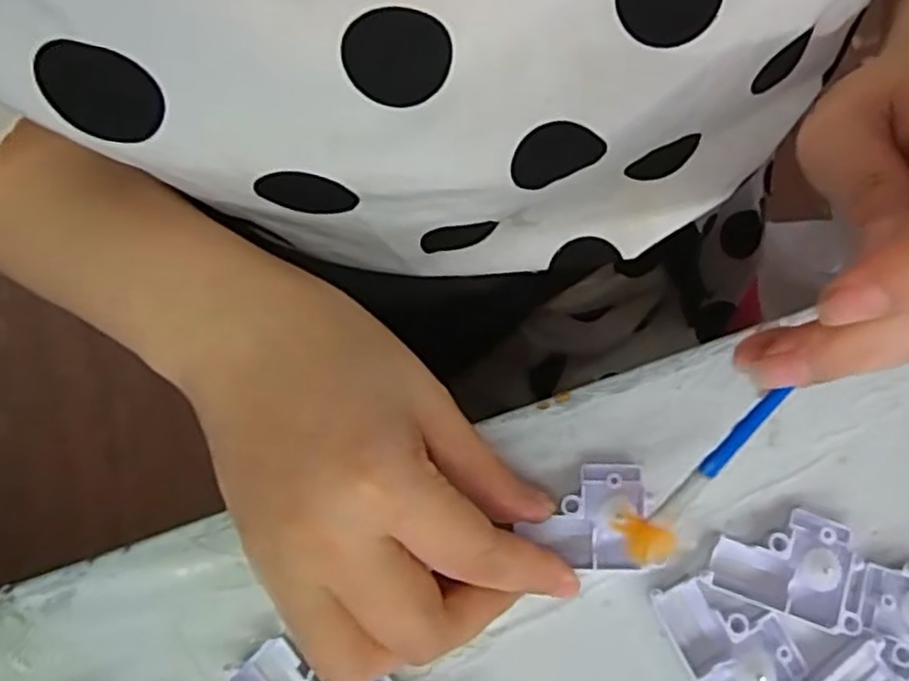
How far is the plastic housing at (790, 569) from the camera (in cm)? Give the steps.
Edge pixels: (715, 543), (848, 591)
Physical span ≈ 4.8 cm
Span in the image = √((848 − 715)² + (591 − 543)²) = 141 px
Focal length ≈ 730 px
Distance = focal length × physical span / span in the image = 730 × 4.8 / 141 = 24.9 cm
